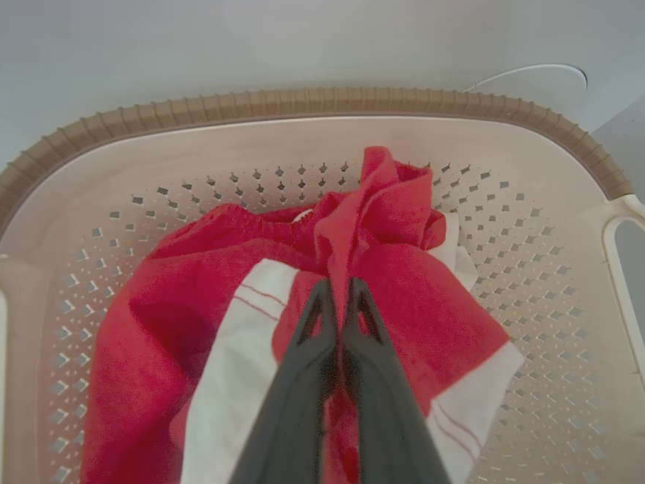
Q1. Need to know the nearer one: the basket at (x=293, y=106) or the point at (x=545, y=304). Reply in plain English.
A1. Looking at the basket at (x=293, y=106) and the point at (x=545, y=304), the camera sits closer to the basket at (x=293, y=106).

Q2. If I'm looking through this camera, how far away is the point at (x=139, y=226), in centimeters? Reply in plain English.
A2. The z-distance from the camera to the point at (x=139, y=226) is 21.4 cm.

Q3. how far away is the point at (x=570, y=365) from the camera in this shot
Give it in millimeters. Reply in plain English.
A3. Looking through the camera, the point at (x=570, y=365) is about 193 mm away.

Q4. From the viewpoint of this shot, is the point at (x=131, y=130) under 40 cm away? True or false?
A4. true

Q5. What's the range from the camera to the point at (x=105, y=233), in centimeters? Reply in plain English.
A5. From the lens, the point at (x=105, y=233) is about 20.7 cm away.

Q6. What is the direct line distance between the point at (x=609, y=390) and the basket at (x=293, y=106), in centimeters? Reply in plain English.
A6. The point at (x=609, y=390) and the basket at (x=293, y=106) are 21.9 cm apart.

